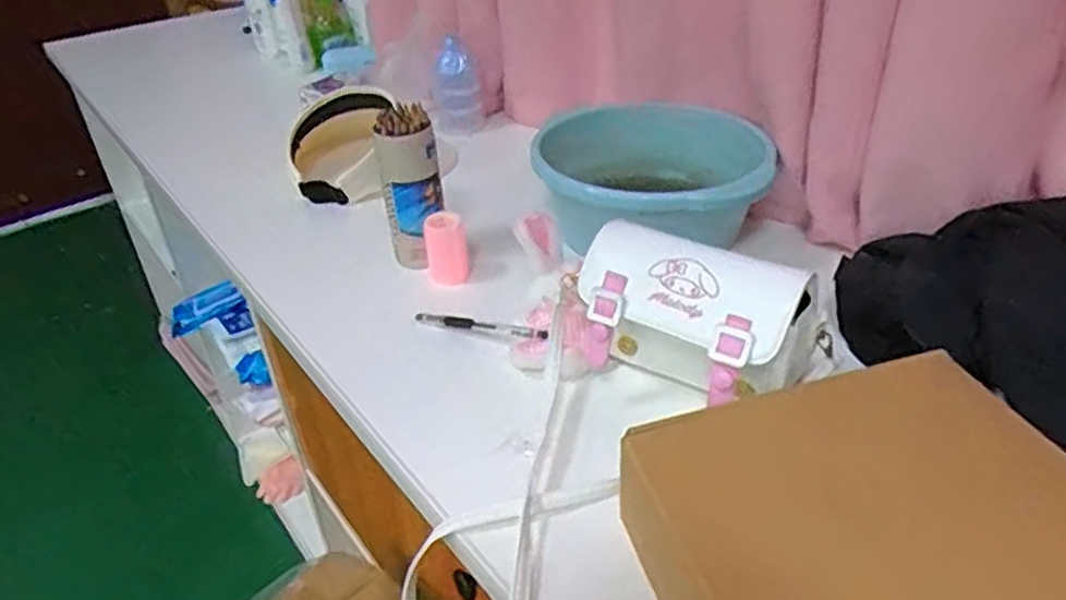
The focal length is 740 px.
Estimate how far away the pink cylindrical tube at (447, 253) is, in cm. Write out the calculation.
Edges: (442, 211), (451, 286)
Physical size ≈ 8.6 cm
Size in the image = √((451 − 442)² + (286 − 211)²) = 76 px
Distance = focal length × physical size / size in the image = 740 × 8.6 / 76 = 83.7 cm
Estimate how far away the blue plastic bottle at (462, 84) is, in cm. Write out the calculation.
Edges: (449, 34), (463, 134)
Physical size ≈ 16.3 cm
Size in the image = √((463 − 449)² + (134 − 34)²) = 101 px
Distance = focal length × physical size / size in the image = 740 × 16.3 / 101 = 119.4 cm
